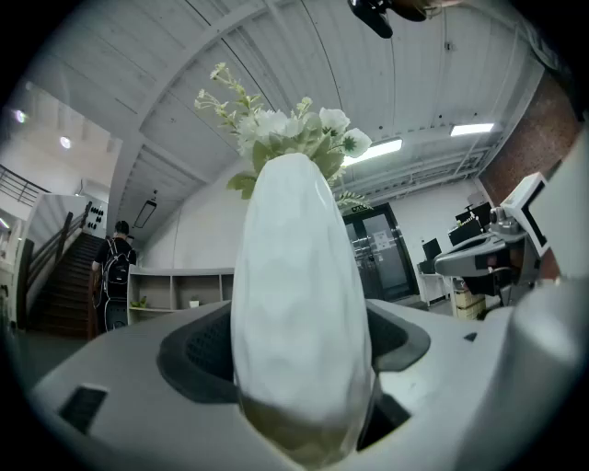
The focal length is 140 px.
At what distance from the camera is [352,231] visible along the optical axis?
11.416ft

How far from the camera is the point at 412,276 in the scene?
2.580 metres

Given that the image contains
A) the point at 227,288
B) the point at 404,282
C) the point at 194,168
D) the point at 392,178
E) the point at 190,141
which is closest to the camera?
the point at 227,288

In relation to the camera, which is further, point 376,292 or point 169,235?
point 376,292

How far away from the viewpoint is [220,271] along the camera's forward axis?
793 millimetres

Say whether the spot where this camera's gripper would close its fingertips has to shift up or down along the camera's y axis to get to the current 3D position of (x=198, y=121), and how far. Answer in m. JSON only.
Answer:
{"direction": "up", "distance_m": 1.326}

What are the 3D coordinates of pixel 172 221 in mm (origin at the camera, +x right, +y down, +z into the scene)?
(-2440, -262, 2178)

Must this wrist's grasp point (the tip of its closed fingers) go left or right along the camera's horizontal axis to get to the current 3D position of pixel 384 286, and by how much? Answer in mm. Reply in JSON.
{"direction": "right", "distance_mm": 2047}

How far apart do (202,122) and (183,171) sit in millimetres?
892

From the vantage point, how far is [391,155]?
1.935 metres

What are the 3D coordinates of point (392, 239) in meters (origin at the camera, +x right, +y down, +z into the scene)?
(2.356, 0.126, 3.039)

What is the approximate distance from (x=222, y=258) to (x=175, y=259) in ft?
4.016

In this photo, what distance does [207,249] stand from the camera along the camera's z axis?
4.673ft

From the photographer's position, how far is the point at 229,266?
1203 millimetres

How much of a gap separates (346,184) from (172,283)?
9.082 ft

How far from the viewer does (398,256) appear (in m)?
2.898

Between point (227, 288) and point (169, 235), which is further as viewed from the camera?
point (169, 235)

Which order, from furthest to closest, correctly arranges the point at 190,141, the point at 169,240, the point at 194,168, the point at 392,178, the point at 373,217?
the point at 373,217, the point at 392,178, the point at 169,240, the point at 194,168, the point at 190,141

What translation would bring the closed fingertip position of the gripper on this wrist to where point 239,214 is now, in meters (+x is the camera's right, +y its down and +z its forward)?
(-0.591, -0.255, 1.233)

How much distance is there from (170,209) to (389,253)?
4.992m

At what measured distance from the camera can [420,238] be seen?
266.9 centimetres

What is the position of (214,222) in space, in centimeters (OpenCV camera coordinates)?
(-97.5, -14.7, 150.3)

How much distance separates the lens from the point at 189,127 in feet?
3.656

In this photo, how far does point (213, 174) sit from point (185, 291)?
5.778ft

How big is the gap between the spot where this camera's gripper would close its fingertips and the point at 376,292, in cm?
359.9

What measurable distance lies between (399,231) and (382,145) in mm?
2393

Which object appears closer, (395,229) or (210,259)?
(210,259)
